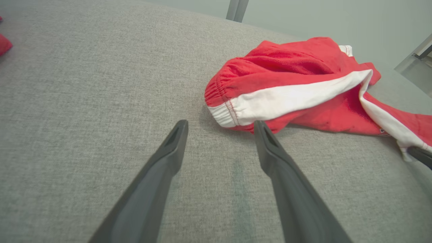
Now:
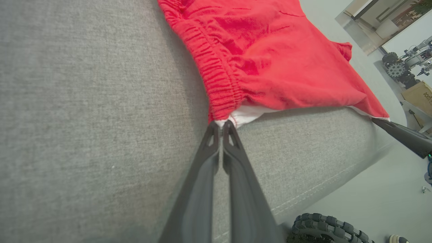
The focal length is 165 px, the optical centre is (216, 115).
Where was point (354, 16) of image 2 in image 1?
[419, 55]
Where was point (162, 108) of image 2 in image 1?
[237, 228]
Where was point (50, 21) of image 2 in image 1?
[150, 140]
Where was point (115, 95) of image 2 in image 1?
[197, 215]
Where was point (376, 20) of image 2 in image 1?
out of view
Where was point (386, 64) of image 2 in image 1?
out of view
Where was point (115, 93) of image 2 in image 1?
[197, 213]
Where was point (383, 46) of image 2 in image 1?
out of view
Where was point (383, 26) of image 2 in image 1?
out of view
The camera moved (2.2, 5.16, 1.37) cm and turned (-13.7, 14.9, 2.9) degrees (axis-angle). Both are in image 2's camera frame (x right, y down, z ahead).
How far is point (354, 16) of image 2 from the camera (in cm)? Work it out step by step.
In image 1: (419, 55)
Lens distortion: too large to triangulate
Estimated depth ≈ 347.2 cm
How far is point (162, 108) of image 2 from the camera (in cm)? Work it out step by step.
In image 1: (237, 228)
Lens distortion: small
Corrected for the turn = (237, 228) rotated by (13.7, -14.9, -2.9) degrees = (198, 177)
Parallax in y = 177 - 108 = 69 px
Pixels from centre = 177 - 115 = 62 px
Depth = (focal length × move down - pixels from centre × move ahead) / parallax = (165 × 5.16 - 62 × 1.37) / 69 = (851.4 - 84.94) / 69 = 766.46 / 69 = 11.1 cm
